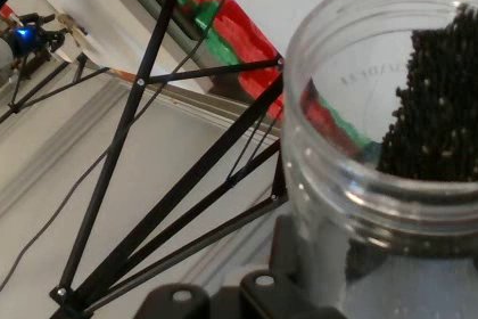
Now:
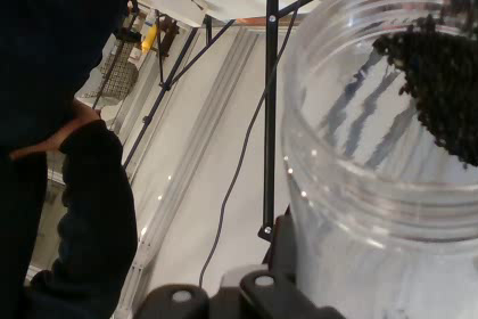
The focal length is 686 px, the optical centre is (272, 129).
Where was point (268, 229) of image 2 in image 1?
[62, 290]
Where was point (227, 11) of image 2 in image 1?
[104, 57]
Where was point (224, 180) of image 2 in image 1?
[40, 223]
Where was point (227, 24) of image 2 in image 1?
[100, 69]
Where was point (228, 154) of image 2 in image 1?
[54, 197]
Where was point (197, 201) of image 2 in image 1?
[3, 235]
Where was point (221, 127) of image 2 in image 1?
[57, 167]
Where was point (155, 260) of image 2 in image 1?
out of view
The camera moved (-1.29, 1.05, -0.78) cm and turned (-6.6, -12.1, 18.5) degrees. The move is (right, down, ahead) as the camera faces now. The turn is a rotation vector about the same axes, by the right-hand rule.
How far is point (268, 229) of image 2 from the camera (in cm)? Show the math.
Same point in image 1: (62, 290)
Lens distortion: small
Without the rotation = (62, 290) rotated by (6.6, 12.1, -18.5) degrees = (259, 238)
Parallax in x = 259 - 268 = -9 px, too small to triangulate
Estimated depth: about 97.2 cm
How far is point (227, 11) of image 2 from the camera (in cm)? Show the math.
Same point in image 1: (104, 57)
Lens distortion: small
Without the rotation = (104, 57) rotated by (6.6, 12.1, -18.5) degrees = (222, 14)
Parallax in x = 222 - 227 = -5 px, too small to triangulate
Estimated depth: about 221.5 cm
